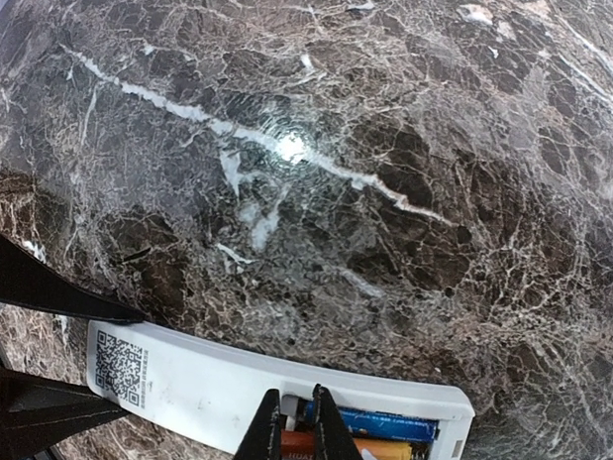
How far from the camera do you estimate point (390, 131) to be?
121 millimetres

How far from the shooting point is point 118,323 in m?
0.115

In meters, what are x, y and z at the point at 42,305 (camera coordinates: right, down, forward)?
(-0.084, 0.024, 0.083)

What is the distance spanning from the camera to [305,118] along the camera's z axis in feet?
0.424

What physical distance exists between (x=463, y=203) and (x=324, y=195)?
0.051 m

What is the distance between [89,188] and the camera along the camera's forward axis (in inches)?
5.97

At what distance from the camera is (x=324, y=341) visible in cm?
11.8

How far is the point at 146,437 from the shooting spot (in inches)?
5.05

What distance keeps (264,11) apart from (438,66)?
3.41 inches

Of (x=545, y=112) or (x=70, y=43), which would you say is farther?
(x=70, y=43)

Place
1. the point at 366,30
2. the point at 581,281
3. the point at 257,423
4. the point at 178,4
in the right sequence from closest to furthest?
the point at 257,423 < the point at 581,281 < the point at 366,30 < the point at 178,4

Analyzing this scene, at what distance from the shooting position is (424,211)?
11.6cm

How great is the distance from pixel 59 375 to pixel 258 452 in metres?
0.158

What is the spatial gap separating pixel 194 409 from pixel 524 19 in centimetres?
21.3

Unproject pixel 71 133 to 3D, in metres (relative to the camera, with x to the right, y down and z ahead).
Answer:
(-0.138, -0.057, 0.161)

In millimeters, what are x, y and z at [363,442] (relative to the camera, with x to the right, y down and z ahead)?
(18, 66, 91)

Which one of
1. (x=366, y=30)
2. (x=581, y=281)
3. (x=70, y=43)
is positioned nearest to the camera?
(x=581, y=281)

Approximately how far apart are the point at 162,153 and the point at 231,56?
55 millimetres

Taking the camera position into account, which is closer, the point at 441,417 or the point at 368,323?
the point at 441,417

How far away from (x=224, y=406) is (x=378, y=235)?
8.0 centimetres

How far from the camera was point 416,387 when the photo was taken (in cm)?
10.1

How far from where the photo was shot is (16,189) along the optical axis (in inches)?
6.72

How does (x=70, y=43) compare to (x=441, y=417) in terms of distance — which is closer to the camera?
(x=441, y=417)
